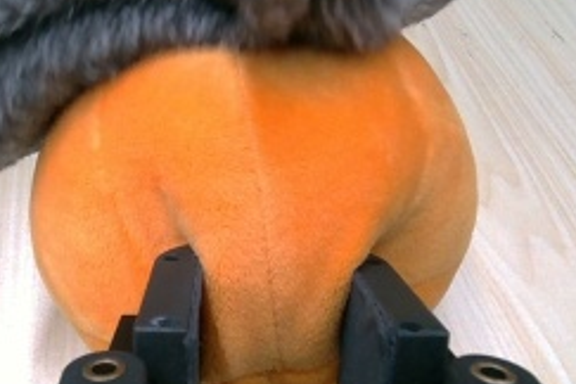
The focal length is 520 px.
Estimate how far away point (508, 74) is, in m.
0.29
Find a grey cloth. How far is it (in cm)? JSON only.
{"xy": [39, 29], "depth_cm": 10.7}
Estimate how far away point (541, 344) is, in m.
0.20
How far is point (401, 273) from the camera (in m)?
0.11
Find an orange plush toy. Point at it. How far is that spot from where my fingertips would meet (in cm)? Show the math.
Where the fingertips would meet: pixel (256, 279), depth ≈ 11.2 cm
Orange plush toy: pixel (276, 152), depth ≈ 9.1 cm
Forward = object depth − fingertip depth = 9.1 − 11.2 = -2.1 cm
Right of the fingertips ≈ 0.2 cm
Down from the fingertips ≈ -2.4 cm
Straight-line distance = √(forward² + right² + down²) = √((-2.1)² + 0.2² + (-2.4)²) = 3.2 cm
